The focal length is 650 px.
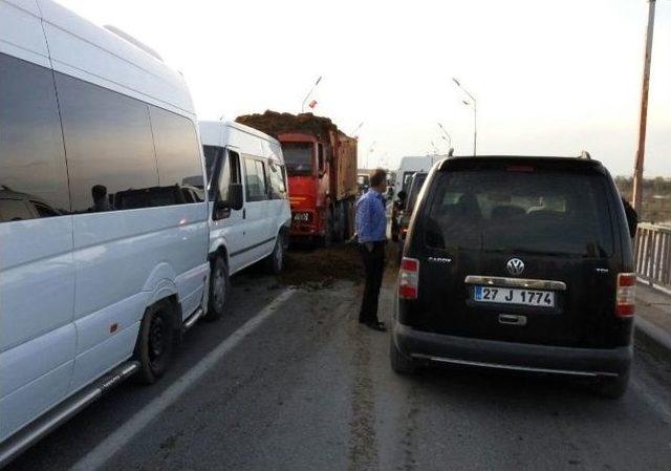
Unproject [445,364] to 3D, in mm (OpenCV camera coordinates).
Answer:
(795, 936, 4691)

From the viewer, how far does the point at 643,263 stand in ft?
30.8

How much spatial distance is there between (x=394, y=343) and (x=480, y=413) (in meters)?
0.82

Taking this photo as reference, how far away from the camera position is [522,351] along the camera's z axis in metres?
4.50

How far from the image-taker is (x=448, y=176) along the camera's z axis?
4.75 m

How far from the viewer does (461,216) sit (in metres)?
4.67

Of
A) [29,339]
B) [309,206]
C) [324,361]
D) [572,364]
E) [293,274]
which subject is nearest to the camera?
[29,339]

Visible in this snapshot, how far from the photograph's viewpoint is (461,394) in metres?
4.99

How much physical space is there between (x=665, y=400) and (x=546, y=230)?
5.80 ft

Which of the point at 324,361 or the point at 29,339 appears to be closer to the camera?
the point at 29,339

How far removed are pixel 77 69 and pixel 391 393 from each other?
10.3 feet

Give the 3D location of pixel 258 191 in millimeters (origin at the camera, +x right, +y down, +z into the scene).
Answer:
(-1116, -637, 9359)

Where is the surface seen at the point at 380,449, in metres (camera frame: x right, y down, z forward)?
(0.27, 1.30, 3.92)

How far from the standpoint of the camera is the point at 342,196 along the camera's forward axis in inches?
686

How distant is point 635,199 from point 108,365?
9.65 metres

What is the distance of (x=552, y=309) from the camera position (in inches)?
176

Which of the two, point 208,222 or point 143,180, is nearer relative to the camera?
point 143,180

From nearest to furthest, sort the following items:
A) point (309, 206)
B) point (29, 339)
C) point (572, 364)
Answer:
point (29, 339)
point (572, 364)
point (309, 206)

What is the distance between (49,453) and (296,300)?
494cm

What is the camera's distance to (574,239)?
4488mm

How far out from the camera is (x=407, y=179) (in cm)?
1923

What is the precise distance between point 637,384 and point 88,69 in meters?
4.81
